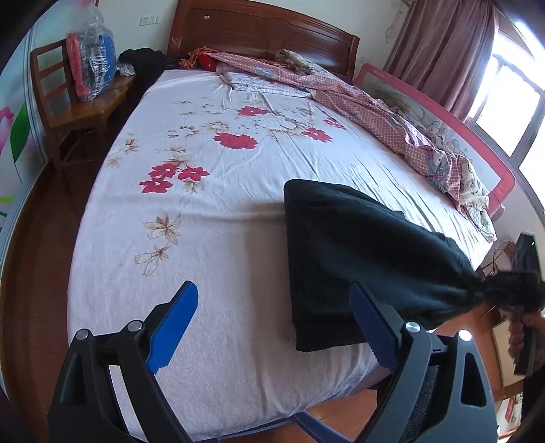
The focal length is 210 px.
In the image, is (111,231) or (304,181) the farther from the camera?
(304,181)

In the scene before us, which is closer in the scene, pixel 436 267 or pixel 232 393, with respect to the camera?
pixel 232 393

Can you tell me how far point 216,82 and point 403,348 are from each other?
1.122 m

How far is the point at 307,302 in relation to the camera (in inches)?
8.84

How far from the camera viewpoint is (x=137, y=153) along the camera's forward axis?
355 millimetres

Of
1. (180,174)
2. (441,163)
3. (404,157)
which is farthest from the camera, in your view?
(404,157)

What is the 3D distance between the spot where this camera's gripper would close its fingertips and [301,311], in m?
0.113

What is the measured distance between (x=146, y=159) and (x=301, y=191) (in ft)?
1.008

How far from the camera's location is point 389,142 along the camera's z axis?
76.8cm

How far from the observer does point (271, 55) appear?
4.446ft

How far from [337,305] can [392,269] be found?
0.108 metres

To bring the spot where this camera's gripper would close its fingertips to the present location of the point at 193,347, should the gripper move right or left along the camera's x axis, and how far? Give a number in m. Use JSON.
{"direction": "left", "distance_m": 0.086}

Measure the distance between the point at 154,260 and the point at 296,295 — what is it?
0.183m

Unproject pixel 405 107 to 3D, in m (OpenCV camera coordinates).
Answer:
(1.095, -1.001, 1.251)

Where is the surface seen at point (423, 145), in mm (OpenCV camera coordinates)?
(647, -355, 671)

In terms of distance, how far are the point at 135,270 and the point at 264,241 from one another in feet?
0.608

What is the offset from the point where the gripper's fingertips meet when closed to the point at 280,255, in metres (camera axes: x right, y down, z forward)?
(0.012, 0.003, 0.166)

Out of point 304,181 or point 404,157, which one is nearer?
point 304,181

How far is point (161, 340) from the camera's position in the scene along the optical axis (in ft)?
0.223

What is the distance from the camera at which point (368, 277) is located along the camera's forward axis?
0.801 feet

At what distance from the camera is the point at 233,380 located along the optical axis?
0.600 feet

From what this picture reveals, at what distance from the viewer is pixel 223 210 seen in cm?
32.0

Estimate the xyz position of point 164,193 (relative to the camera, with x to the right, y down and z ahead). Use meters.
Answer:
(-0.177, -0.058, 0.308)

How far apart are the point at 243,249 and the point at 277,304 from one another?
0.088m

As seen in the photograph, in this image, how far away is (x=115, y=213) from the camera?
259mm

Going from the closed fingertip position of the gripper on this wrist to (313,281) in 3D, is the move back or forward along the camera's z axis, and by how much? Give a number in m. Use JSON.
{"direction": "forward", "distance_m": 0.109}

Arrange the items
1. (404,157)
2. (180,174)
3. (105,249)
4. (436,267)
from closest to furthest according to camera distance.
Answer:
1. (105,249)
2. (436,267)
3. (180,174)
4. (404,157)
